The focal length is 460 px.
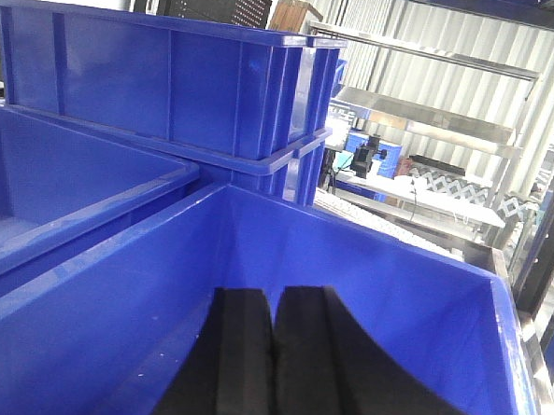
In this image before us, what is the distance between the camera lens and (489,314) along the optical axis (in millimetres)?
447

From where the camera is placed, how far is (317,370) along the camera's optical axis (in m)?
0.086

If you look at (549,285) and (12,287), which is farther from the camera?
(549,285)

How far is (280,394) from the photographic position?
0.080 metres

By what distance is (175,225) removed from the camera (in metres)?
0.473

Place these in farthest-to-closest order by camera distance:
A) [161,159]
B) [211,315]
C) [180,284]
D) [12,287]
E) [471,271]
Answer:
[161,159] → [180,284] → [471,271] → [12,287] → [211,315]

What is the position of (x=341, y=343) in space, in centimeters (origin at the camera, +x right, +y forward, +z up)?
(1.3, 9.2, -2.7)

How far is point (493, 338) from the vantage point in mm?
408

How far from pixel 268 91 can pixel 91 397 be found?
376mm

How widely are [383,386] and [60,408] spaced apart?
0.387 metres

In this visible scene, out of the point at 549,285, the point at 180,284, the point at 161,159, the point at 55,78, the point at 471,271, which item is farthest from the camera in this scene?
the point at 549,285

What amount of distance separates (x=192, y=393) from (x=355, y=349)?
0.103 ft

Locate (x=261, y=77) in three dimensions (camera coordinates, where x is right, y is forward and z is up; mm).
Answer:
(-19, 543, 154)

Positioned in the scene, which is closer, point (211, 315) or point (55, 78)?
point (211, 315)

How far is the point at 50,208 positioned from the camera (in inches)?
26.64

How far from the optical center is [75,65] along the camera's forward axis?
0.630 meters

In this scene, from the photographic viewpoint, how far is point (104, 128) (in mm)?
640

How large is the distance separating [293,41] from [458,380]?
0.413m

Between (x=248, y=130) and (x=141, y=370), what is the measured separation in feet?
0.980

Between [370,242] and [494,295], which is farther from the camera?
[370,242]

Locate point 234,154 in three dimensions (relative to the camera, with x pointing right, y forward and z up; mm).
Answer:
(-54, 580, 68)

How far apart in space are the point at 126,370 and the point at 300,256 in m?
0.227

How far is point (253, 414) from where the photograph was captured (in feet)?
0.246
